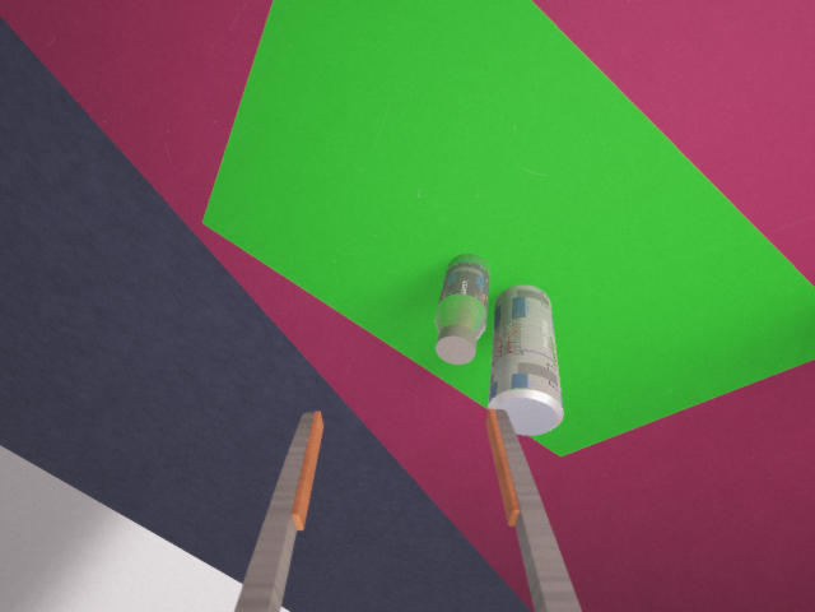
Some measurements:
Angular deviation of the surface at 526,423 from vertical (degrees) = 90°
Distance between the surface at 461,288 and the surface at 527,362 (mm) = 78 mm
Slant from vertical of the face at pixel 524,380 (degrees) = 0°
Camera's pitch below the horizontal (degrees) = 49°
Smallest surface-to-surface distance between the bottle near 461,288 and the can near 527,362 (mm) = 16 mm
